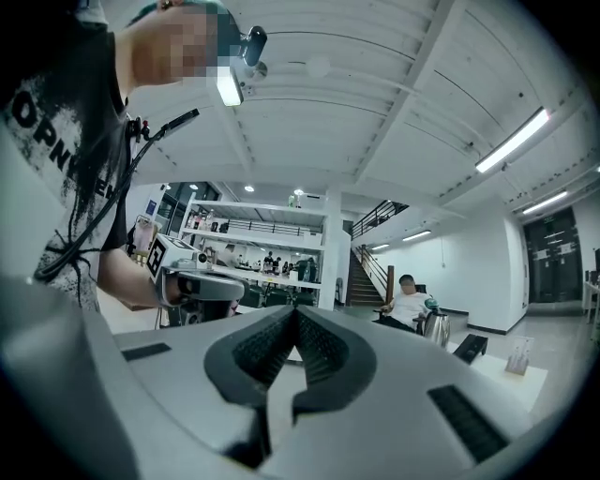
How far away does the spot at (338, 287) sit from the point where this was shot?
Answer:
397.5 cm.
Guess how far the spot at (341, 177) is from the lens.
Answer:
The camera is 236.6 cm from the spot at (341, 177).
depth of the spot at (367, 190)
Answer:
Somewhere near 238.5 cm.
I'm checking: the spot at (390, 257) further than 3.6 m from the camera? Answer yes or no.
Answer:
Yes
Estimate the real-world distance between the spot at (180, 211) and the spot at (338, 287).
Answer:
The distance is about 690.4 cm.
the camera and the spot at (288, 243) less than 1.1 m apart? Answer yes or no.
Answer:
No
